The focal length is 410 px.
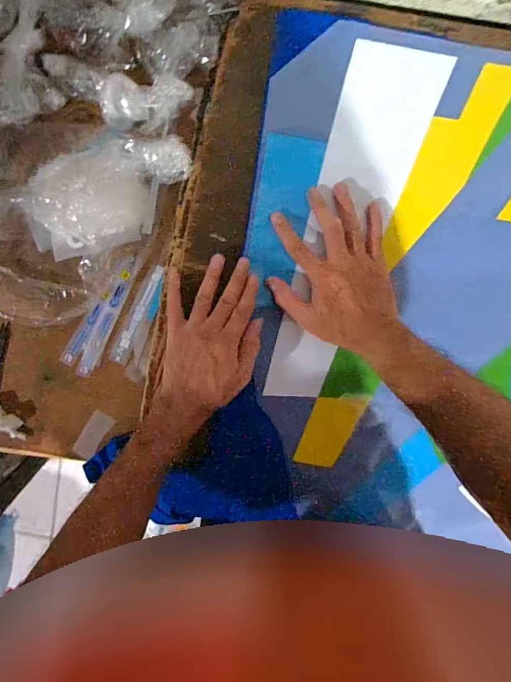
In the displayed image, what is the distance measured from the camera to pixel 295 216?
1.524 feet

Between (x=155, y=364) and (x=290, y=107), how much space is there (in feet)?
1.109

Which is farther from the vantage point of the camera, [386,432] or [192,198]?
[386,432]

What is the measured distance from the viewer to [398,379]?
0.422 m

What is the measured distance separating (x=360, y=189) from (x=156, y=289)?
270 millimetres

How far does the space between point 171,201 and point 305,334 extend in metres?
0.227

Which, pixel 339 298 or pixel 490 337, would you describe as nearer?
pixel 339 298

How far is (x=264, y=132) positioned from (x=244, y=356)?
0.253 m

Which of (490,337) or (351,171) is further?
(490,337)

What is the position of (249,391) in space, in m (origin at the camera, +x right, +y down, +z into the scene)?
(-0.010, 0.052, 0.490)

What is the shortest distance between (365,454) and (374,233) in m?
0.256

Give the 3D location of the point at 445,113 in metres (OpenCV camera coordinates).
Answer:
(0.214, -0.263, 0.469)

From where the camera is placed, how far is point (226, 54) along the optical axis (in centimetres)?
42.5

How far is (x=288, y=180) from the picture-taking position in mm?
458

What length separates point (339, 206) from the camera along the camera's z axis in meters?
0.462

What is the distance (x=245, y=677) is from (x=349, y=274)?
1.351ft

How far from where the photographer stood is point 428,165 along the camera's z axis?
477 mm

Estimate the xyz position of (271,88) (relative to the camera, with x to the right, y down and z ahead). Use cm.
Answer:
(1.8, -28.5, 43.4)

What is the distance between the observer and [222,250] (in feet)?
1.509

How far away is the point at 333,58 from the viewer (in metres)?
0.436

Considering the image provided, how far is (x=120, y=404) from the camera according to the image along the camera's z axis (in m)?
0.525
